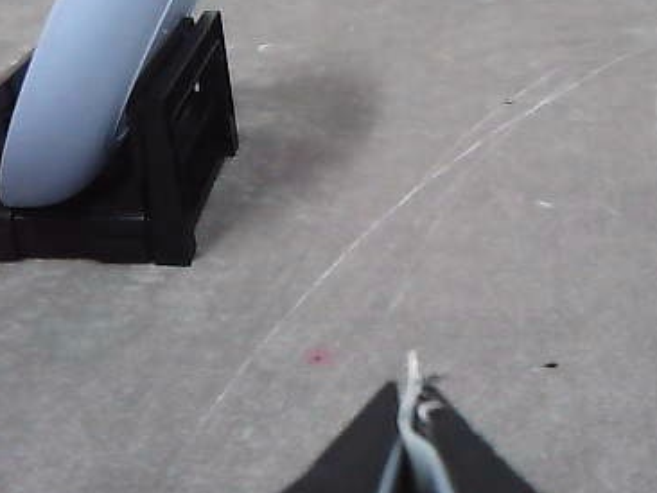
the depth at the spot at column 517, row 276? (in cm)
About 35 centimetres.

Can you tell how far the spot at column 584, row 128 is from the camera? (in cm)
I'd say 47 centimetres.

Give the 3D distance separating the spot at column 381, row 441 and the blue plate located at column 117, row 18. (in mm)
roughly 221 millimetres

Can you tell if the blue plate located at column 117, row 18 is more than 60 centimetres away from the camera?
No

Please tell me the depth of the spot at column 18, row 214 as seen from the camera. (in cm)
I'd say 37 centimetres.

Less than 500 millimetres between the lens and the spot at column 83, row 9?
Yes

